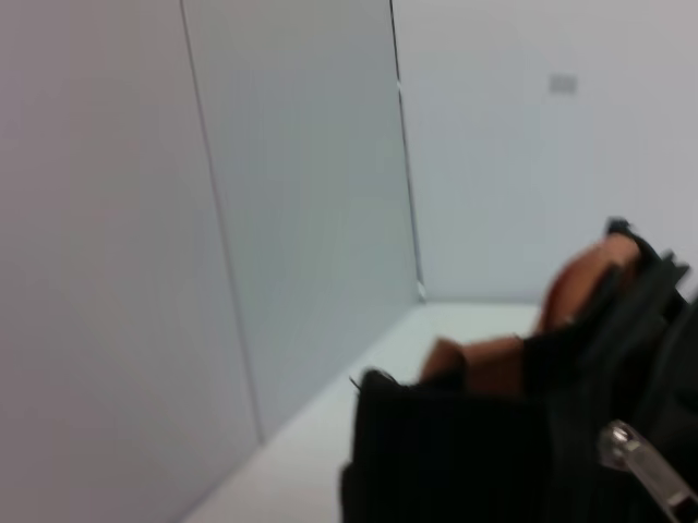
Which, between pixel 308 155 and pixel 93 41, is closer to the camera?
pixel 93 41

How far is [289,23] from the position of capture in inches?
23.77

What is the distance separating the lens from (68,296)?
394 millimetres

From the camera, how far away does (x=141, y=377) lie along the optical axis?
0.444m

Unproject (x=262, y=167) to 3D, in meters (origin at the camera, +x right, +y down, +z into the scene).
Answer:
(-0.068, -0.083, 0.566)

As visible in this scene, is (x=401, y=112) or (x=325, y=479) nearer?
(x=325, y=479)

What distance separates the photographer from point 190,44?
1.597ft

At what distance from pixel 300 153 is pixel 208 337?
20.8 centimetres

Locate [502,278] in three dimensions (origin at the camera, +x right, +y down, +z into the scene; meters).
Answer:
(0.206, 0.018, 0.854)

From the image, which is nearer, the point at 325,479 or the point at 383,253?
the point at 325,479

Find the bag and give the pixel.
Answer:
(480, 459)

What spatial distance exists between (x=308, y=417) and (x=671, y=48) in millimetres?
540

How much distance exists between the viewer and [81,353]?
1.318 ft

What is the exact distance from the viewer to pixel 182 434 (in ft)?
1.578

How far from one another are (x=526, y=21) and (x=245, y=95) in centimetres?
38.2

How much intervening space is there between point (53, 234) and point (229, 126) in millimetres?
186

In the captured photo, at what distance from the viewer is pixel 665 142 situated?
738mm

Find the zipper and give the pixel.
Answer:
(644,472)

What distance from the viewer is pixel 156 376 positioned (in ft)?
1.498
